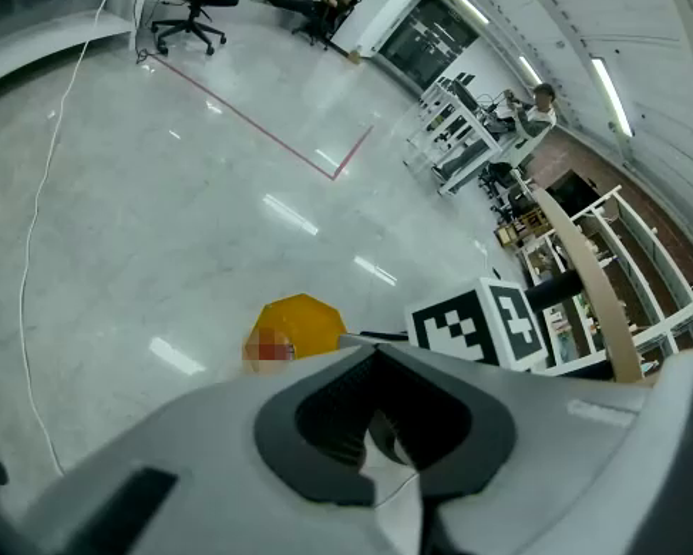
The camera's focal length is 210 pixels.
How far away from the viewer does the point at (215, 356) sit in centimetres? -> 56.8 cm.
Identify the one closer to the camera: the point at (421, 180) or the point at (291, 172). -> The point at (291, 172).
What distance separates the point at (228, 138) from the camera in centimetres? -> 84.0 cm.
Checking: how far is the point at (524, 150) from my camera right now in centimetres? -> 139.8 cm.
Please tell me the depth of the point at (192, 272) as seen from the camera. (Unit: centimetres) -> 60.8 cm.
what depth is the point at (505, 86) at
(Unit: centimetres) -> 335.3 cm.
